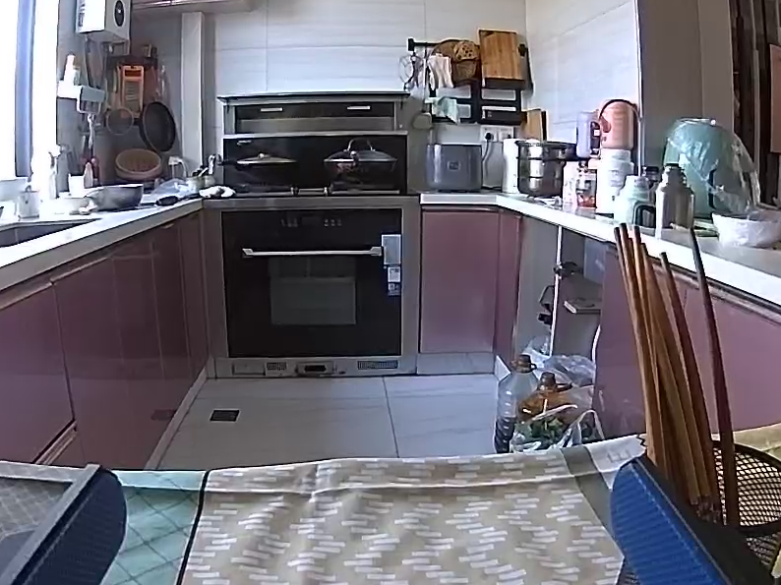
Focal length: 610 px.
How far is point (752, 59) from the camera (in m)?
2.986
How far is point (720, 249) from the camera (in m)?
1.021
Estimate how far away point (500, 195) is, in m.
2.442
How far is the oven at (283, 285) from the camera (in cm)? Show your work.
Physical size ≈ 88.0 cm
Edges: (210, 285), (417, 285)
Size in pixels = 417 - 210 = 207 px
Distance = focal length · physical size / size in pixels = 610 · 88.0 / 207 = 259.3 cm
